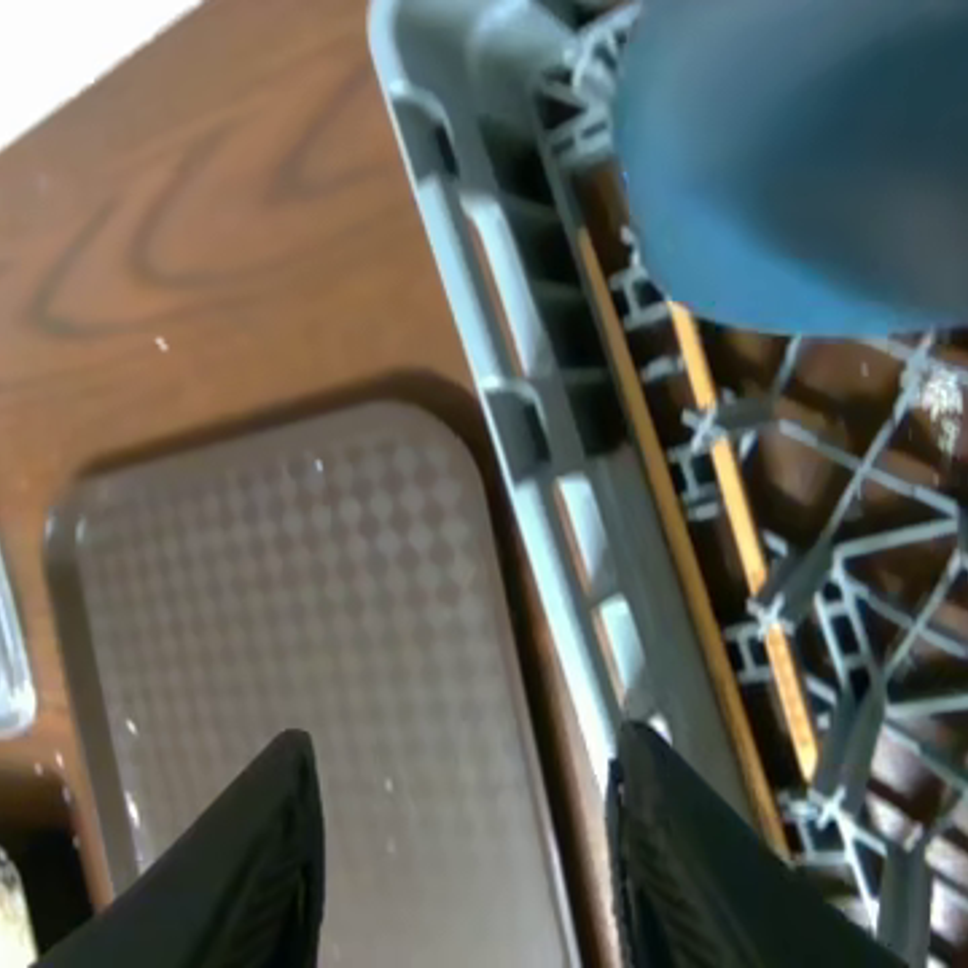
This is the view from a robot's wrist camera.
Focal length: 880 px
**Is the plate @ (888, 162) positioned to the left or right of the gripper in this frame?**
right

**Which one, up or down in the camera frame, makes the tool point straight at the plate @ (888, 162)?**
up

**How far forward is the plate @ (888, 162), measured from the fingertips along where the gripper points?**
about 111mm

